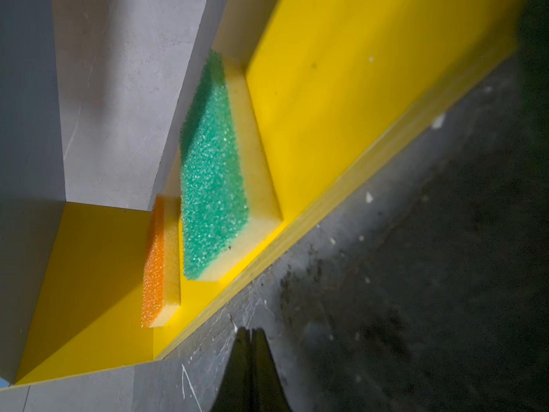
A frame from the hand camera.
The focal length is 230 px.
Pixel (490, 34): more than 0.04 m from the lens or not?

Yes.

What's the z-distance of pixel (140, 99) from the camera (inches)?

Roughly 15.6 in.

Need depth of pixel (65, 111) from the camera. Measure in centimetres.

Roughly 37.2 cm.

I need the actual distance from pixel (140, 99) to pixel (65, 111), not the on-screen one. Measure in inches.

Roughly 5.1 in.

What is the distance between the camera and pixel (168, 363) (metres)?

Roughly 0.247 m.

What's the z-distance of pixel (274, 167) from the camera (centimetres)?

Roughly 10.6 cm.

